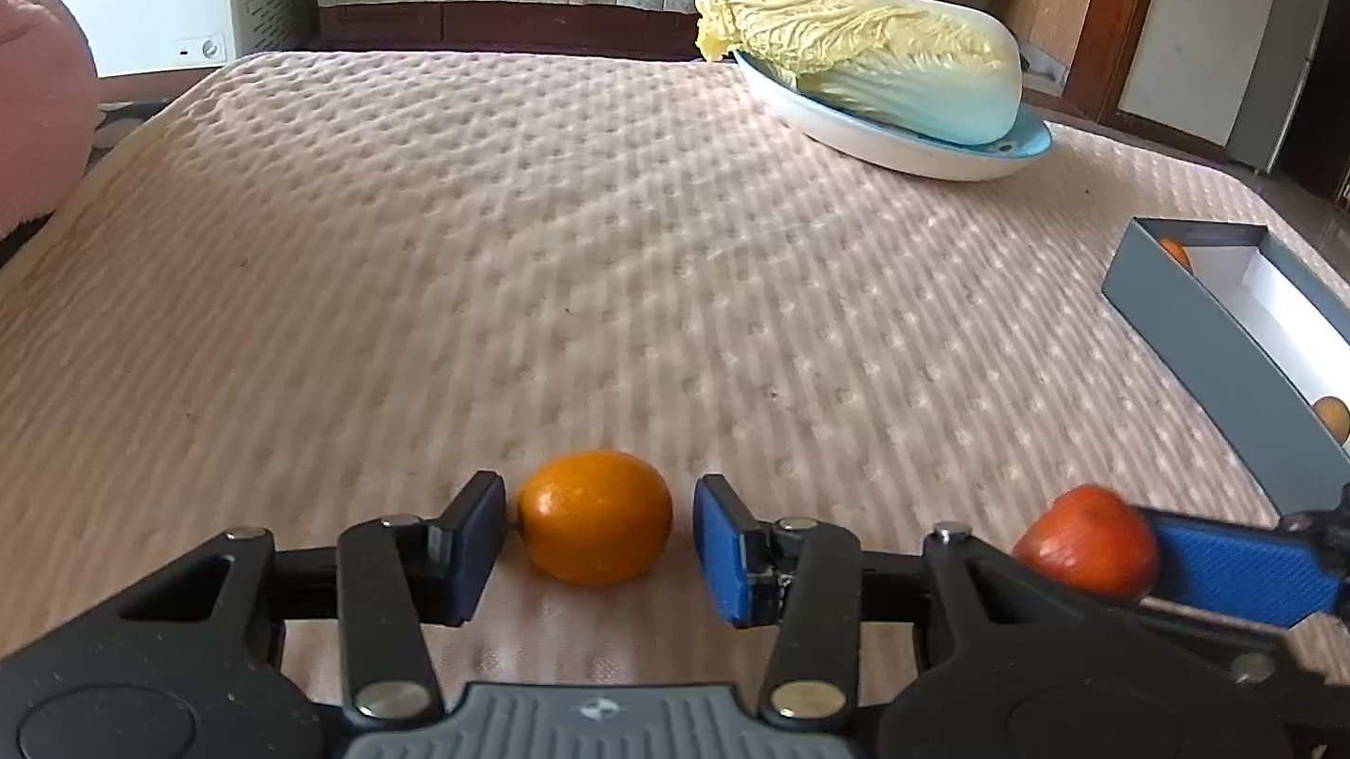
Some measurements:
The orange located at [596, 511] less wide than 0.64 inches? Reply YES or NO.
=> NO
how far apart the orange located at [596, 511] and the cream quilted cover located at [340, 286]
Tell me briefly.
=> Looks like 5.3 inches.
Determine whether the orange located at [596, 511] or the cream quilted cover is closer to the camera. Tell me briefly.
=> It's the orange.
